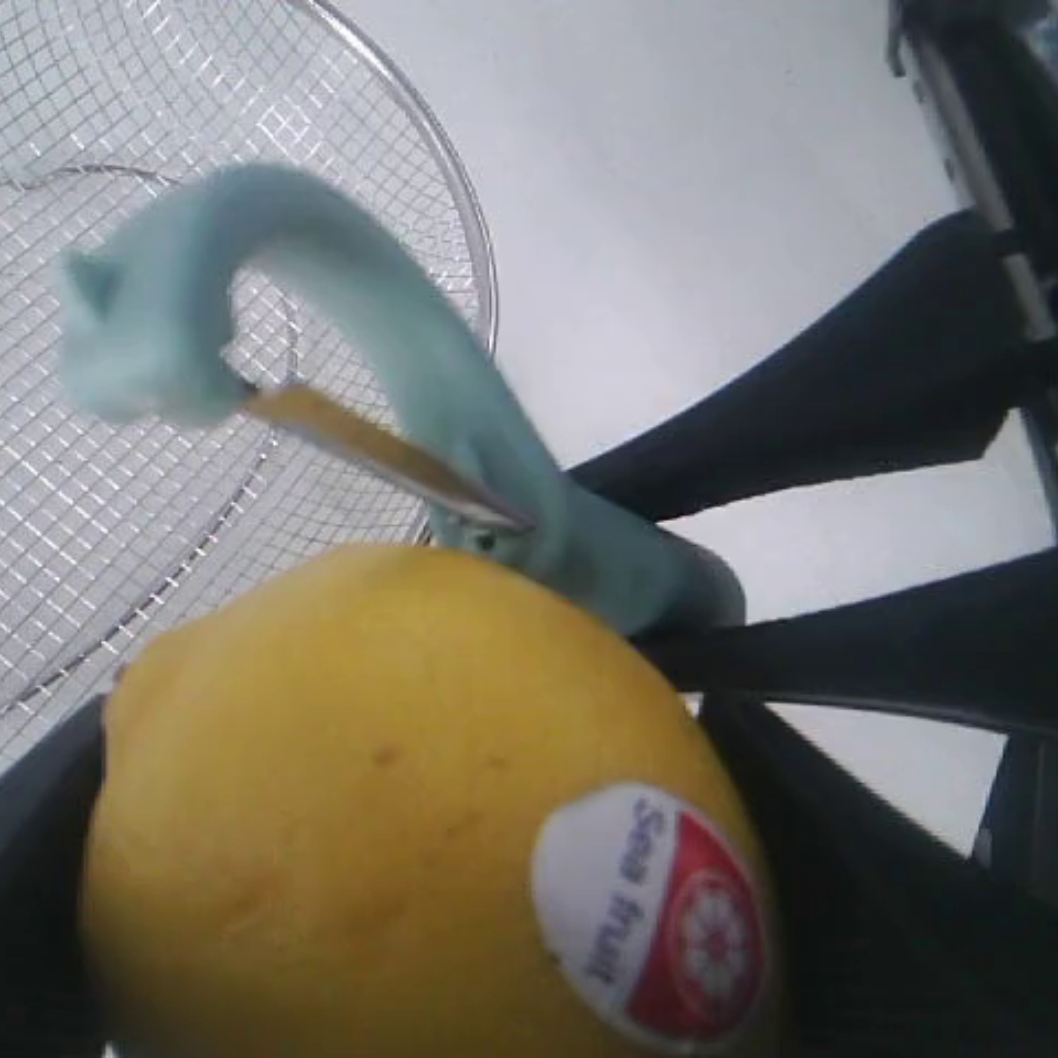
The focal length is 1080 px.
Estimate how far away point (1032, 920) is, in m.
0.074
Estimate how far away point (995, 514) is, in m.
0.534
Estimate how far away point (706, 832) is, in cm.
8.5
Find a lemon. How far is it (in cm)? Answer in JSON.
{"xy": [351, 765], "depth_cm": 8.0}
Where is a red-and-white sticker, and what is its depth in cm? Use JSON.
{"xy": [644, 898], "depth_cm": 7.8}
